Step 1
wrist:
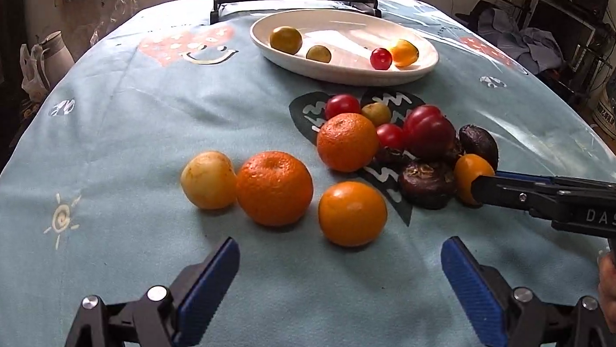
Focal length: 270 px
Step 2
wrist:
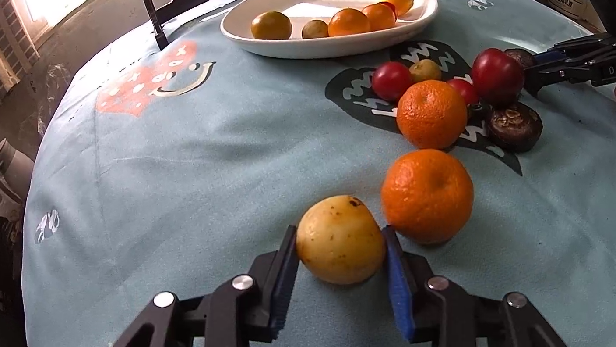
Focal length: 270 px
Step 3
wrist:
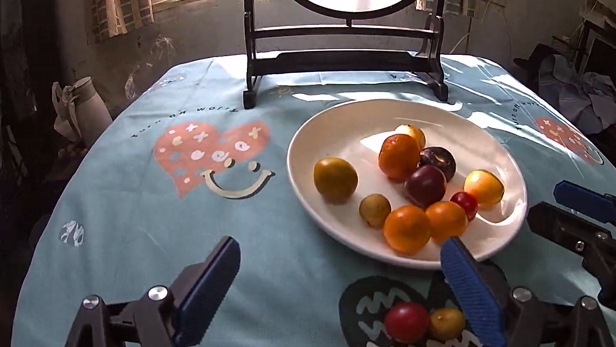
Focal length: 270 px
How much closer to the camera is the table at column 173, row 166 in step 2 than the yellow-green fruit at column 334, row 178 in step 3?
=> 6.6 centimeters
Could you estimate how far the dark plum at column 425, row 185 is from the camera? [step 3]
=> about 23.7 centimeters
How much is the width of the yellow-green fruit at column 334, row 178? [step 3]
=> about 3.8 centimeters
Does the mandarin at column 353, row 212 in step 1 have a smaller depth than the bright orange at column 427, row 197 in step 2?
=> nope
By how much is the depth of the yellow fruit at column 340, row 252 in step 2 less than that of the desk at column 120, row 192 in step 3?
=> 13.1 centimeters
